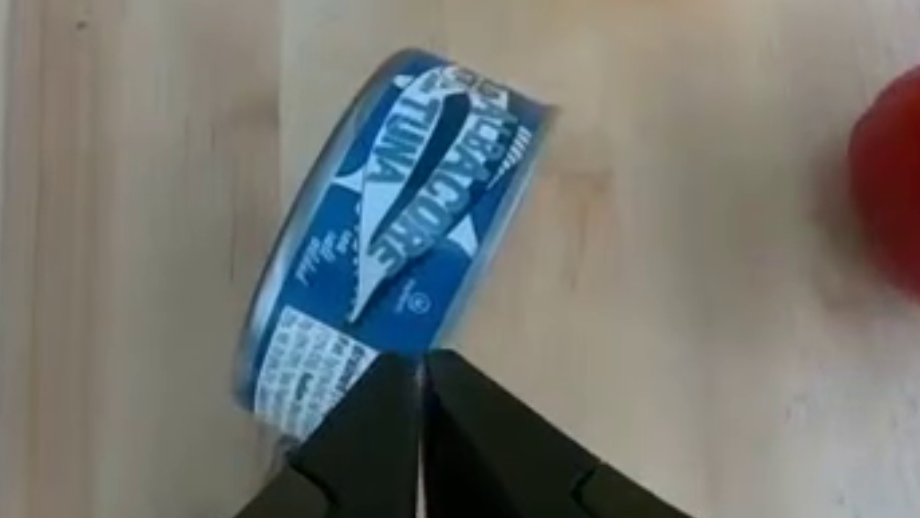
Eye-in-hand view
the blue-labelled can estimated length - 3.0in
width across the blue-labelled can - 1.3in
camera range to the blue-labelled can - 5.7in
